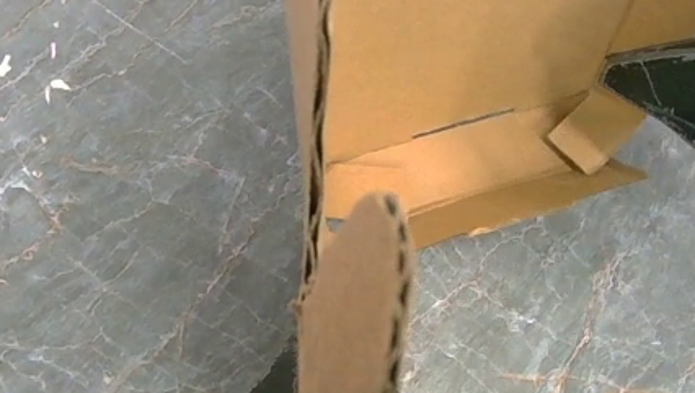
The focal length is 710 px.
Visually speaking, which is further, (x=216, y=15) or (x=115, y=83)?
(x=216, y=15)

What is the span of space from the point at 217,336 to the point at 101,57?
0.14 metres

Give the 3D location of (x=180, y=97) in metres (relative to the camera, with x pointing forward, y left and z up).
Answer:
(0.315, 0.075, 0.044)

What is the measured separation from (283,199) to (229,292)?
48 millimetres

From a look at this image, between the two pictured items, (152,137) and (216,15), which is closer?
(152,137)

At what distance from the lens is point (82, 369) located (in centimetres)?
26.3

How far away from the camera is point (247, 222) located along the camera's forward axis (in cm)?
30.0

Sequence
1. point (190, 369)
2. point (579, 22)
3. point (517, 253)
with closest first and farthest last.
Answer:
point (190, 369)
point (579, 22)
point (517, 253)

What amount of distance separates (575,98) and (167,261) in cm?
20.0

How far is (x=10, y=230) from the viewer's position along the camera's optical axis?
0.28m

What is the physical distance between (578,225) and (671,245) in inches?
1.93

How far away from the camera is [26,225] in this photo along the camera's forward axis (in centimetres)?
27.9

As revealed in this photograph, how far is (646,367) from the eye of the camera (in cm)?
31.4

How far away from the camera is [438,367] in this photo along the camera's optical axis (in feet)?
0.96

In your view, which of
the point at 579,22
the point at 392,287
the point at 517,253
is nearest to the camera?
the point at 392,287

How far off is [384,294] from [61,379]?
236 millimetres

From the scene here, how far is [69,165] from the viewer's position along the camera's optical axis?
0.29 m

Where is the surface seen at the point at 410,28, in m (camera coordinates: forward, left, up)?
(0.265, -0.023, 0.061)

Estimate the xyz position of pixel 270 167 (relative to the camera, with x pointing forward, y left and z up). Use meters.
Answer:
(0.311, 0.034, 0.012)

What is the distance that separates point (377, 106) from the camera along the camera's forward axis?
0.29 meters

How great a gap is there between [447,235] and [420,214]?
16 mm

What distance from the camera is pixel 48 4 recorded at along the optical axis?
12.54 inches

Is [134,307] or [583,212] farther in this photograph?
[583,212]
